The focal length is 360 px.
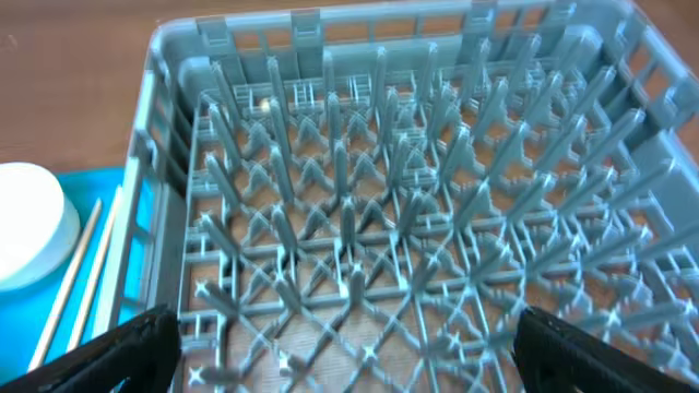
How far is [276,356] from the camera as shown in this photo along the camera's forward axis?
0.962 ft

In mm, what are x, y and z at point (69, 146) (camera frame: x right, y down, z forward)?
(-320, -56, 406)

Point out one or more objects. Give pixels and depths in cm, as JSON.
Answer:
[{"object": "chopsticks", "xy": [67, 286], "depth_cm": 32.0}]

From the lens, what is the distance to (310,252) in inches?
13.25

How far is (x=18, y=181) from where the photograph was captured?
0.326 m

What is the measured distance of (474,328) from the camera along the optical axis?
0.296m

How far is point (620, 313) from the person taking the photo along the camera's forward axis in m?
0.306

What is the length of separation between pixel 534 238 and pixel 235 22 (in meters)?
0.363

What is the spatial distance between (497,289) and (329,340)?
156 millimetres

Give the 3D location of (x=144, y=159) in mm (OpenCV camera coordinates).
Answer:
(-167, -29, 291)

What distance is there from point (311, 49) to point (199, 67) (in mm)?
125

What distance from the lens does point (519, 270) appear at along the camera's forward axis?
12.62 inches

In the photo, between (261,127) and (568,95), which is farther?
(568,95)

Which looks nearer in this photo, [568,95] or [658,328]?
[658,328]

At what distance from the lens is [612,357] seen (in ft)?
0.215

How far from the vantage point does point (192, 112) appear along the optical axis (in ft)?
1.322

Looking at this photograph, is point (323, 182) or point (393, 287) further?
point (323, 182)

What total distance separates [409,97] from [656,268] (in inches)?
11.67
